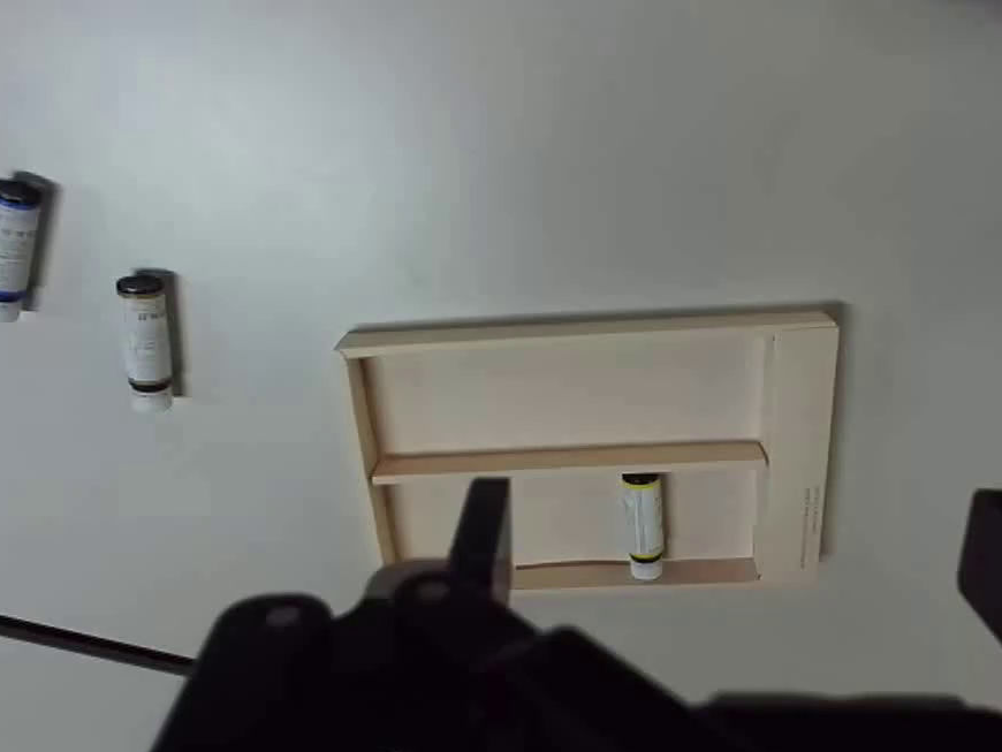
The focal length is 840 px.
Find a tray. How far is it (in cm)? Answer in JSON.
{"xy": [802, 450], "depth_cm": 50.9}
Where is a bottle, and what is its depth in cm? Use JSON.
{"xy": [644, 522], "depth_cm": 53.2}
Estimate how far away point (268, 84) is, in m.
0.437
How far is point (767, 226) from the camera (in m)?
0.470
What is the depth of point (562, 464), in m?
0.521
